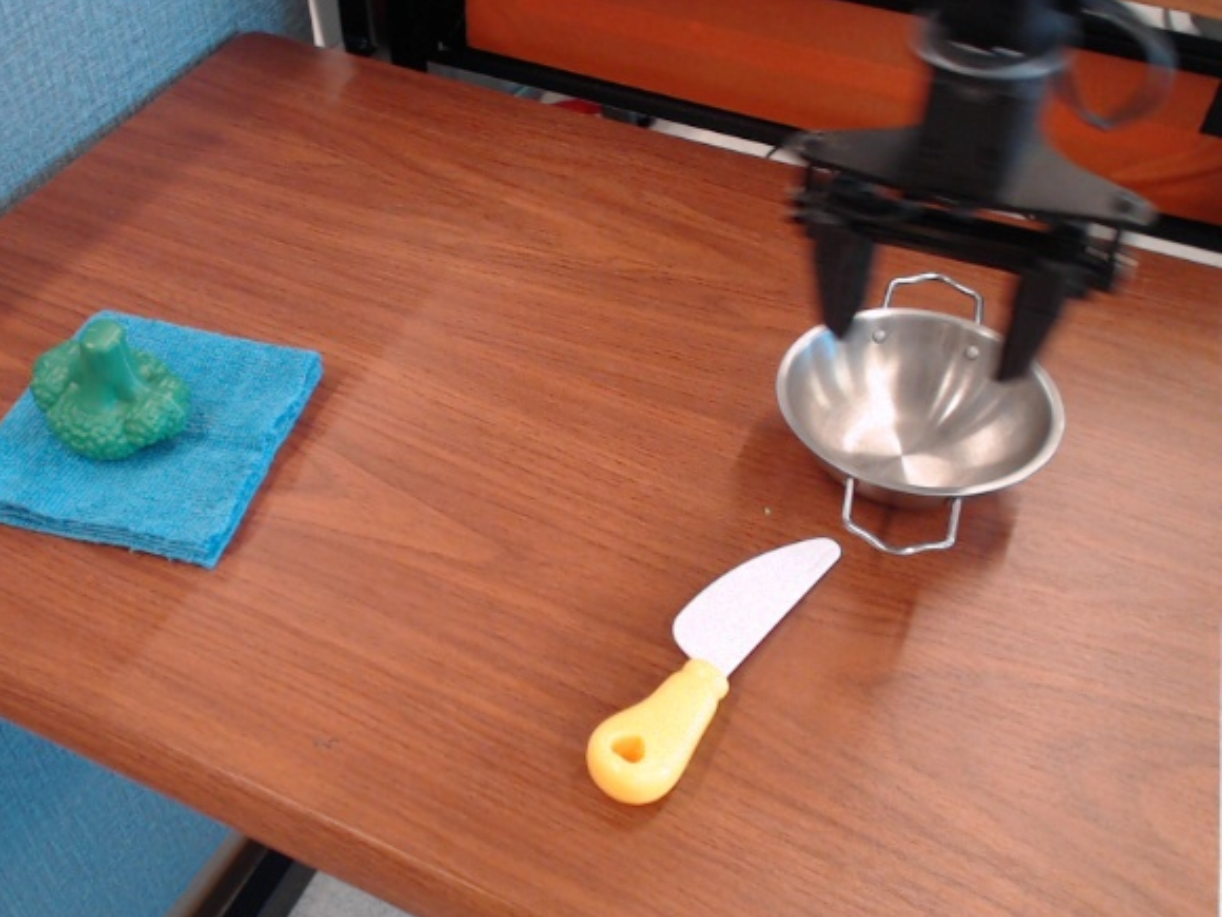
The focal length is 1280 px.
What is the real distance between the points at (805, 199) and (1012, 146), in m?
0.070
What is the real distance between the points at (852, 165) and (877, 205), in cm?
2.0
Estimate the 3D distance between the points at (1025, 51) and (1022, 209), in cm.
5.0
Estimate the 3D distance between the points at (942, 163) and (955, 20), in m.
0.042
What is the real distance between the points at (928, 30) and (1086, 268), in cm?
8.6
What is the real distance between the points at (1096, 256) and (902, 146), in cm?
6.5
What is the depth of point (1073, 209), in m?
0.359
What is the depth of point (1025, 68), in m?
0.328
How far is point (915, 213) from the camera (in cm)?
39.1
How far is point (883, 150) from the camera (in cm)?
38.3
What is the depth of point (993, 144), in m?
0.352
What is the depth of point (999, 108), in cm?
34.4
